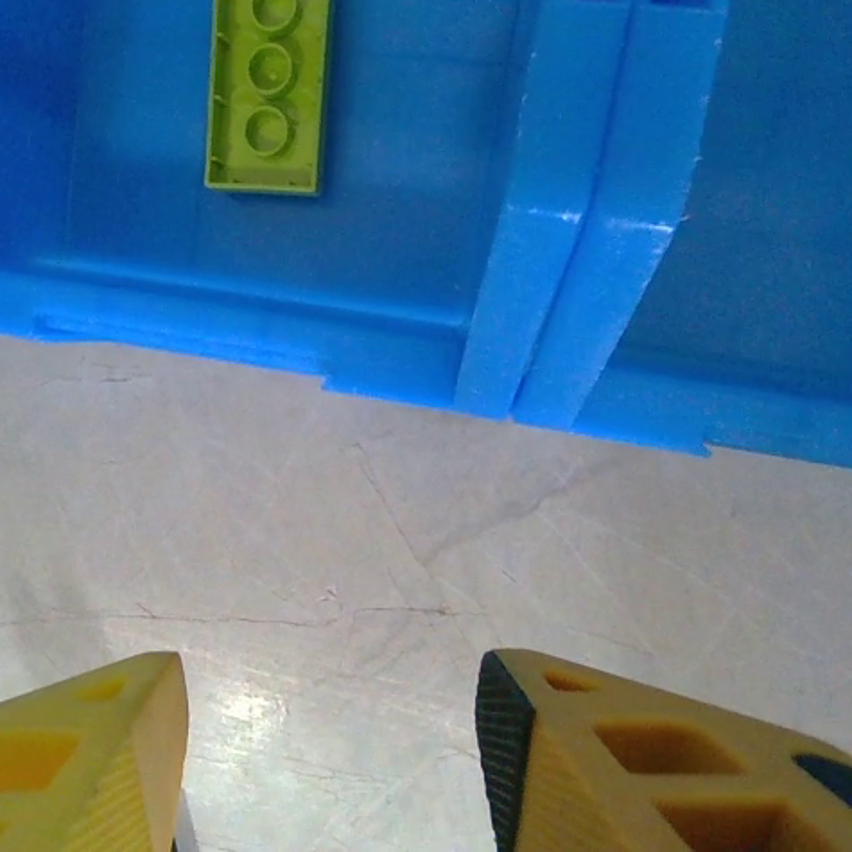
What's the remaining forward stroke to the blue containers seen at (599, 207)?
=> roughly 1.0 inches
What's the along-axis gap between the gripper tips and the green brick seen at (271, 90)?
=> roughly 5.6 inches
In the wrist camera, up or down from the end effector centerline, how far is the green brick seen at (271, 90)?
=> 2.7 inches up
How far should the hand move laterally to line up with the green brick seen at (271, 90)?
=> 0.6 inches to the left
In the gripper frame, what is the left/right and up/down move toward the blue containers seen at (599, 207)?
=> 1.3 inches to the right; 2.3 inches up
